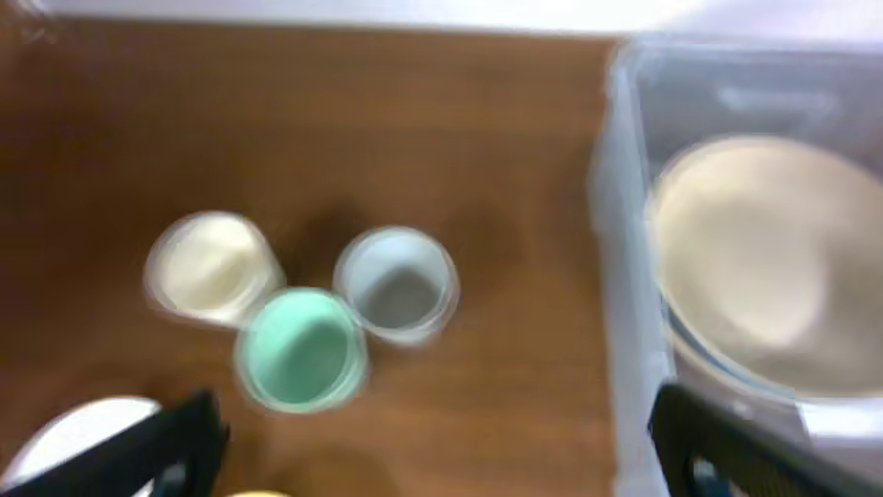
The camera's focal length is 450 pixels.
[INFO] the pale green cup @ (301, 349) L/R of the fingertips: left
[INFO] claw alignment to the container @ (697, 90): right: 19.7 cm / up: 3.1 cm
[INFO] forward gap from fingertips along the tool axis to the pale green cup @ (301, 349): 21.7 cm
[INFO] forward TCP travel left to the container @ (697, 90): 29.4 cm
